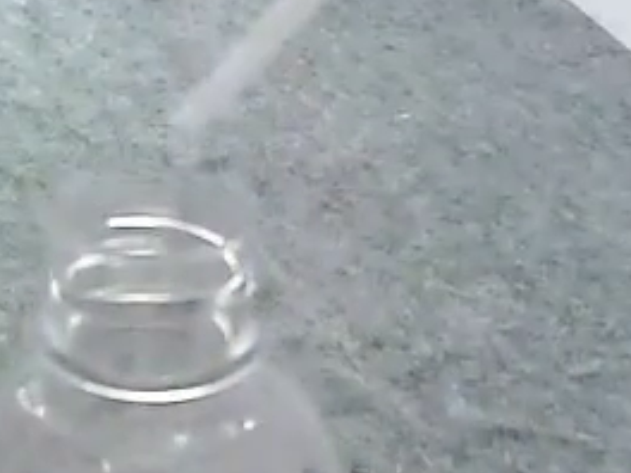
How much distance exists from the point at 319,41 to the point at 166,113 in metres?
0.08

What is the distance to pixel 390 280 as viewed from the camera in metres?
0.34

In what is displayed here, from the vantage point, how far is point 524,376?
13.03 inches

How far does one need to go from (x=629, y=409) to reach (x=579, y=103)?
0.15 metres

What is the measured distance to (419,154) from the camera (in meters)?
0.39

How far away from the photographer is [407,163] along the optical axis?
1.253 feet

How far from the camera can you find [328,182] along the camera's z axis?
0.36 meters

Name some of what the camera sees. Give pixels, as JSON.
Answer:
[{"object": "open bottle", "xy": [144, 371]}]

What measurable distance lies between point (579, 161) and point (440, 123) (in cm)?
5.5

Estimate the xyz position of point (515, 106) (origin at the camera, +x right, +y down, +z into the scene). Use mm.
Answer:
(76, -50, 429)

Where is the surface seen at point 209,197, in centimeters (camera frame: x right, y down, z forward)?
(-3.3, -1.2, 33.5)

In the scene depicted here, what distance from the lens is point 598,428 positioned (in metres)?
0.33

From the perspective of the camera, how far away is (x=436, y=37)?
445 millimetres

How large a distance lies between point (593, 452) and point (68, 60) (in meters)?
0.21

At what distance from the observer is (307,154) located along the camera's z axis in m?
0.37
